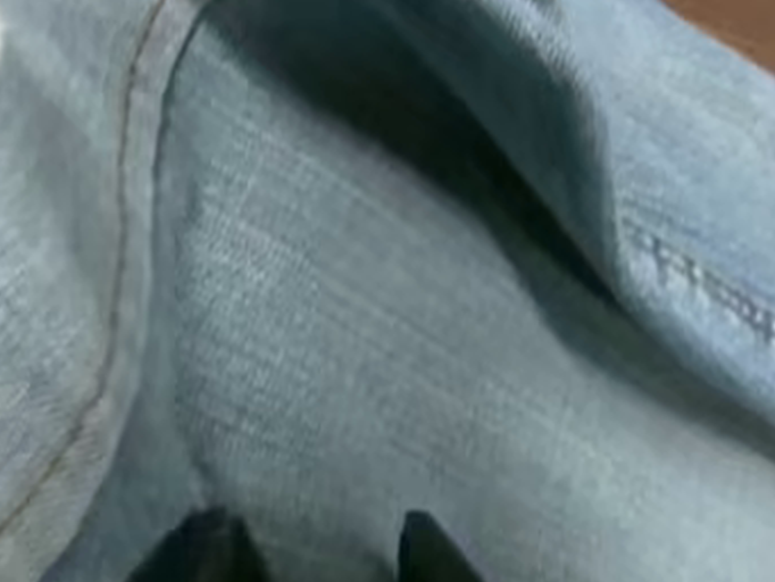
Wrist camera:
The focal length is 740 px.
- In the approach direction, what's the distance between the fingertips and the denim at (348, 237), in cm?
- 5.0 cm.
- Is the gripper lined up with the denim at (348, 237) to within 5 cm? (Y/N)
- Y.
